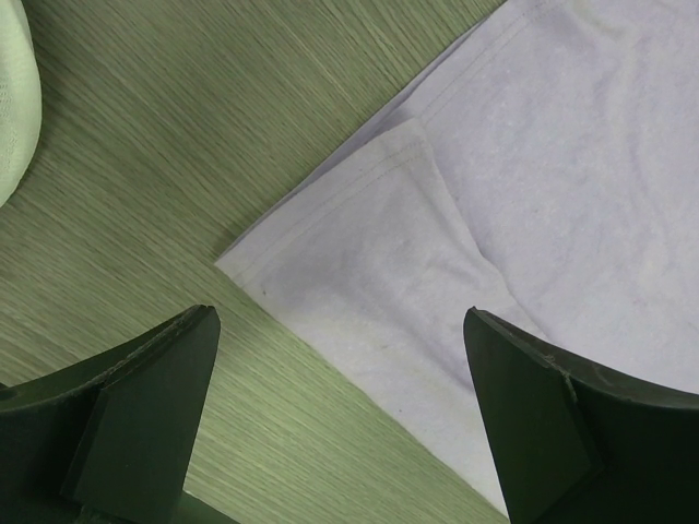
Between the surface at (x=415, y=174) and the surface at (x=13, y=217), how far is it?
[a] 9.6 centimeters
[b] 43.0 centimeters
[c] 20.3 centimeters
-> c
Between the surface at (x=238, y=492) and the surface at (x=557, y=501), how far is it?
[a] 37.9 centimeters
[b] 105.7 centimeters
[c] 22.7 centimeters
[d] 63.3 centimeters
-> c
Between the surface at (x=512, y=81) and the surface at (x=510, y=495), how far is it?
[a] 34.6 centimeters
[b] 23.3 centimeters
-> b
Work out how far the surface at (x=13, y=217) is from the camera's viewpoint.
[a] 81.1 centimeters
[b] 20.3 centimeters
[c] 51.1 centimeters
[d] 32.2 centimeters
-> b
Which is further off, the surface at (x=674, y=288) or the surface at (x=512, y=81)?
[a] the surface at (x=674, y=288)
[b] the surface at (x=512, y=81)
-> a
